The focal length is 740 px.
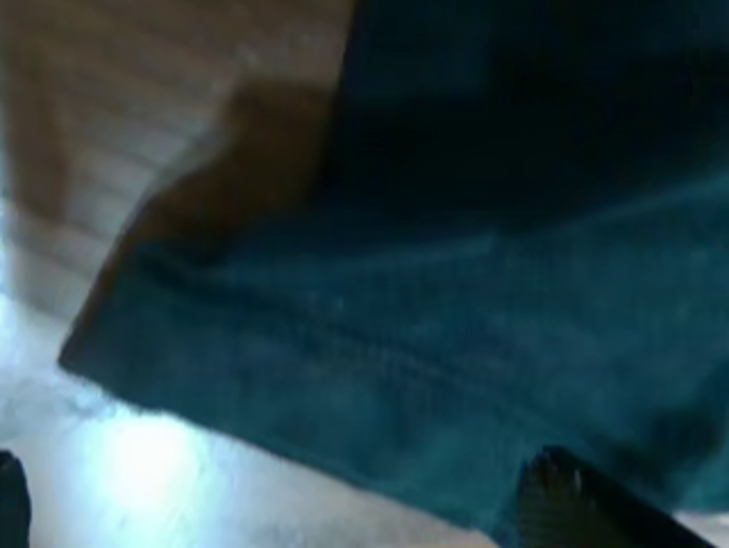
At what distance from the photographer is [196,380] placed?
0.431 ft

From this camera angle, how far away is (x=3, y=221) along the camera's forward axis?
111 mm

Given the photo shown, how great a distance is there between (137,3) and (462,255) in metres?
0.066

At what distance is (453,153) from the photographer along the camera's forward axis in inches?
4.84

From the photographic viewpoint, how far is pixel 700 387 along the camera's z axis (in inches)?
6.10

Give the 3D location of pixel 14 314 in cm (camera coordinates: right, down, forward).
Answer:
(-5.9, 0.7, 11.8)

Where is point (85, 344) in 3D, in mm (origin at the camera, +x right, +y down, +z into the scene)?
(-48, 12, 124)

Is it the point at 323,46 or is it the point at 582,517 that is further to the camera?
the point at 323,46

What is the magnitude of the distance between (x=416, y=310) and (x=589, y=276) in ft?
0.102

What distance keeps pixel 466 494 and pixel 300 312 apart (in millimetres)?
56

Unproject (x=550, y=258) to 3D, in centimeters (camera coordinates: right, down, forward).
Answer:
(3.2, -0.3, 13.2)

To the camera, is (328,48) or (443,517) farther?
(443,517)

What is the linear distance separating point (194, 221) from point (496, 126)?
0.170 feet

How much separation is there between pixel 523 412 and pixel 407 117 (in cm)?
6.5

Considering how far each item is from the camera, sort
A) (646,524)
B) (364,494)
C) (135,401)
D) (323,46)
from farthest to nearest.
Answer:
(364,494), (135,401), (323,46), (646,524)

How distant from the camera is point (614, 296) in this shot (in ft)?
0.458

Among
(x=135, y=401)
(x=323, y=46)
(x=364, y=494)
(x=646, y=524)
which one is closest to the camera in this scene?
(x=646, y=524)

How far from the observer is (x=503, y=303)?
0.446 feet

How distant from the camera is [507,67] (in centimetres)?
12.0

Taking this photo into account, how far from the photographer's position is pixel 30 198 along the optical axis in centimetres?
11.0

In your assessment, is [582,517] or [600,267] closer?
[582,517]

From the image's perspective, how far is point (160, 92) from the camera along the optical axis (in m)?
0.108
